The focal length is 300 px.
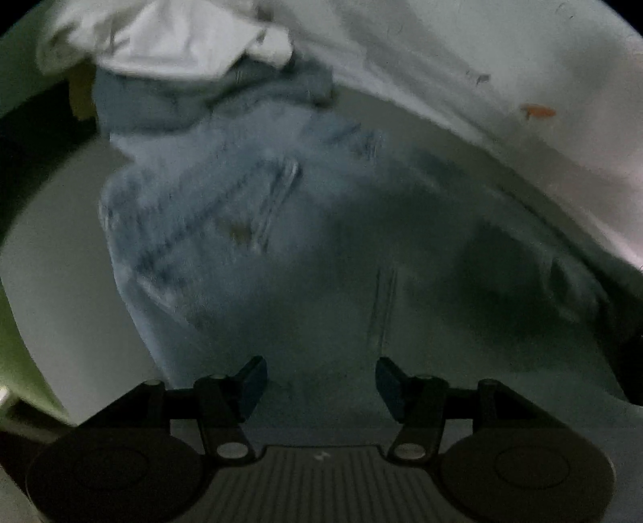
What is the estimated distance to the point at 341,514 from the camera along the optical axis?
0.041m

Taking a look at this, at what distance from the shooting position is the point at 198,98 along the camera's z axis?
31.8cm

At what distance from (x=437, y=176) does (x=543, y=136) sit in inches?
11.03

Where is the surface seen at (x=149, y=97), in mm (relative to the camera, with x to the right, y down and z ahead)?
(-227, -250, 286)

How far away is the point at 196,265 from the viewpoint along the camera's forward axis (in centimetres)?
20.3

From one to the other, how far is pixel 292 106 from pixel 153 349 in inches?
13.62

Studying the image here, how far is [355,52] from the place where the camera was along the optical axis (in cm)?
49.8

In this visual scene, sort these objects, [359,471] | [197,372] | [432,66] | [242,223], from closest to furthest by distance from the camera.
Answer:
[359,471]
[197,372]
[242,223]
[432,66]

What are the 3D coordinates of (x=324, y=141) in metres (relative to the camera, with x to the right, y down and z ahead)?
(0.003, -0.177, 0.332)

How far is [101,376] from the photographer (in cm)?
17.4

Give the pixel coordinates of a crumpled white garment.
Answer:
[160, 36]

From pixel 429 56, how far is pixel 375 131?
0.255m

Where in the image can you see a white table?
[52, 281]

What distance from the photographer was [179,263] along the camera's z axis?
0.655 feet

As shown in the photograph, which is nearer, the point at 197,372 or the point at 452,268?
the point at 197,372

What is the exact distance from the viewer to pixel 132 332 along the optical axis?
0.197 m

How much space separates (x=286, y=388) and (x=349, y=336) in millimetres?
57

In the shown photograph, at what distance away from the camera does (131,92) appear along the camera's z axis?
0.903 feet

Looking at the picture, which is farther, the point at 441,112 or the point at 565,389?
the point at 441,112
